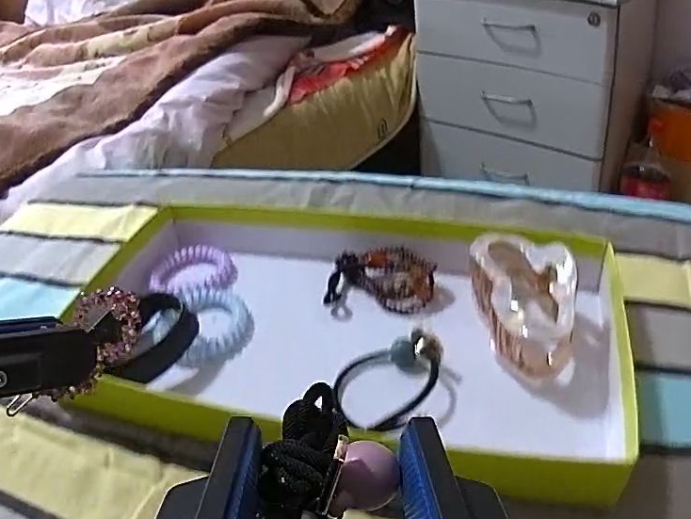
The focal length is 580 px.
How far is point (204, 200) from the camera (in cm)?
43.7
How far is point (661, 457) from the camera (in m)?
0.22
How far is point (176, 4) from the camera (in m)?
1.27
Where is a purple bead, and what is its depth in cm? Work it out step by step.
Position in the image: (368, 476)
Edges: (361, 509), (379, 443)
Apparent size = sqrt((379 - 361)**2 + (509 - 443)**2) = 68 px
Actual size ~ 1.4 cm
Distance = focal length * actual size / apparent size = 580 * 1.4 / 68 = 11.9 cm
